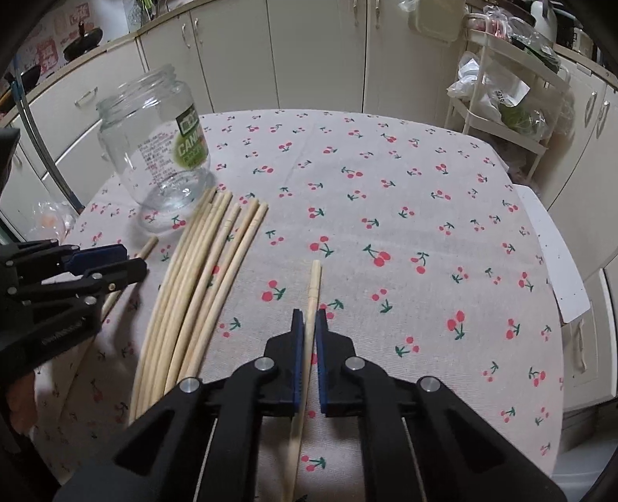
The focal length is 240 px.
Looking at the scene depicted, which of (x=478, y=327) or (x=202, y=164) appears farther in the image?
(x=202, y=164)

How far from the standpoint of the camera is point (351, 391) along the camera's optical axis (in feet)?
0.216

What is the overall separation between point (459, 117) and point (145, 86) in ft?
3.097

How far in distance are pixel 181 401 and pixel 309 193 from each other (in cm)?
16.6

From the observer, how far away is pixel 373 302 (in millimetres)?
132

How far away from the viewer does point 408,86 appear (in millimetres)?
697

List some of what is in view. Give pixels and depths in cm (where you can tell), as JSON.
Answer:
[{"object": "green label", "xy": [191, 144], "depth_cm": 15.5}, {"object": "glass jar", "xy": [156, 154]}]

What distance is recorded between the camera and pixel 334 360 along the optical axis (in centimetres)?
8.0

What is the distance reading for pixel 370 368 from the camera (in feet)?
0.238

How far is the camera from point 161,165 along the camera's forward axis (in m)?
0.144

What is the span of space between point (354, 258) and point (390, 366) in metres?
0.070

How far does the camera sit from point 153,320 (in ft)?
0.424

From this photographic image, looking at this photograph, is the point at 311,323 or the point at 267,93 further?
the point at 267,93

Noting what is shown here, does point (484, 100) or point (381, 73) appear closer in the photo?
point (484, 100)

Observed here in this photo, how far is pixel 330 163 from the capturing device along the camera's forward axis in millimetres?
208

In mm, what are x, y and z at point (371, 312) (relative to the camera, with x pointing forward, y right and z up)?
(129, 35, -34)

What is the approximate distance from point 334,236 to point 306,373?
89mm

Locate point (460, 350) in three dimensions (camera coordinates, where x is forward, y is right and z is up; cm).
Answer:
(10.9, 8.7, -5.6)
